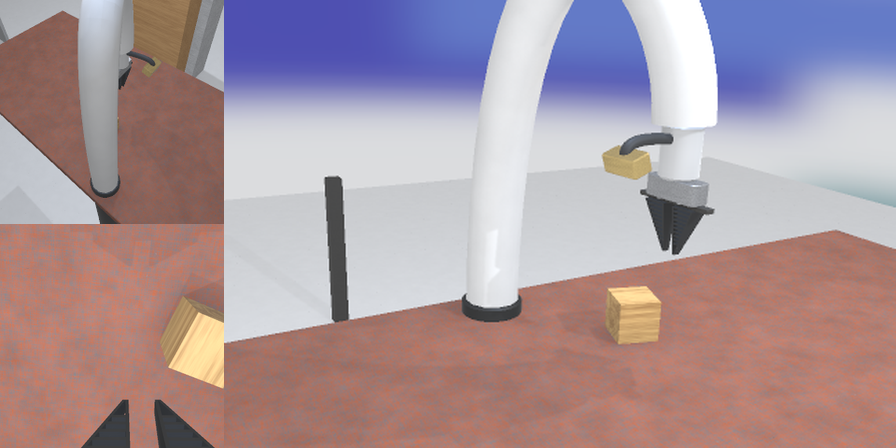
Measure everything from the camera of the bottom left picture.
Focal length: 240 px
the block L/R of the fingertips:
right
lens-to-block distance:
21.9 cm
